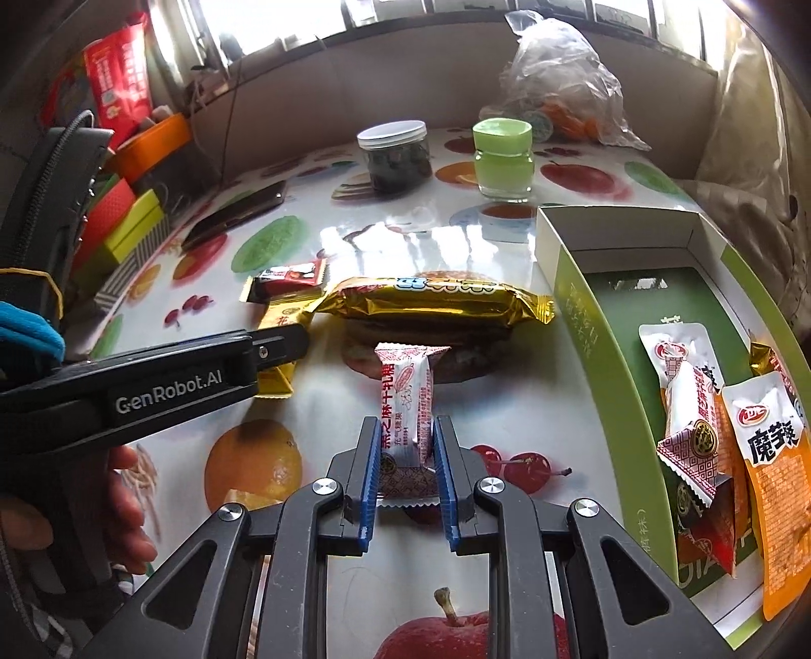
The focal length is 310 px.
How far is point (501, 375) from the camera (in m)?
0.142
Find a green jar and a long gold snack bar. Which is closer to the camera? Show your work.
Green jar: pixel (505, 166), depth: about 21.5 cm
Long gold snack bar: pixel (460, 300), depth: about 14.8 cm
Depths: 14.8 < 21.5
Closer: long gold snack bar
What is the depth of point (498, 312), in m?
0.143
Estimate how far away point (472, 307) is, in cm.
14.7
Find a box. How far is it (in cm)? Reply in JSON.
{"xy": [618, 266], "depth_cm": 16.4}
